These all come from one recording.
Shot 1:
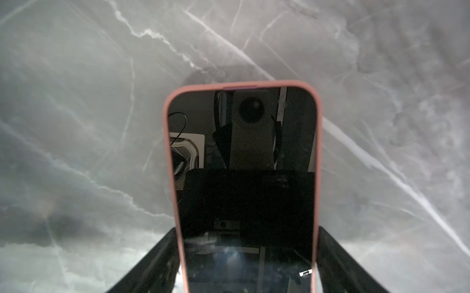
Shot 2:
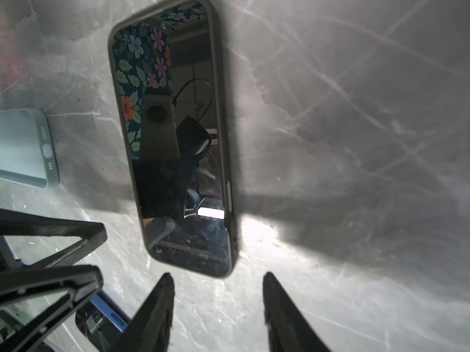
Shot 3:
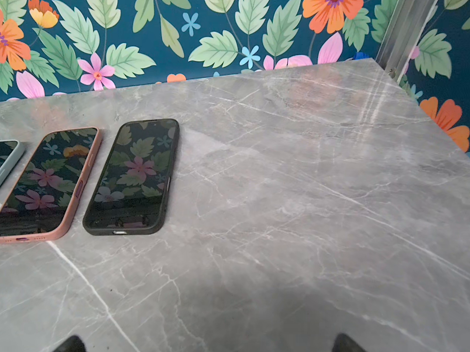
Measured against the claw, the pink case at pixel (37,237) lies left.
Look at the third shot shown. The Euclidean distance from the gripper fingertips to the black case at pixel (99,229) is 5.9 in.
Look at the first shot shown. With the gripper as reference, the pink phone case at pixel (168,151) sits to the left.
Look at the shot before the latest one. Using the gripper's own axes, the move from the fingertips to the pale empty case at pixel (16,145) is 8.7 in left, 0.5 in up and 5.8 in forward.
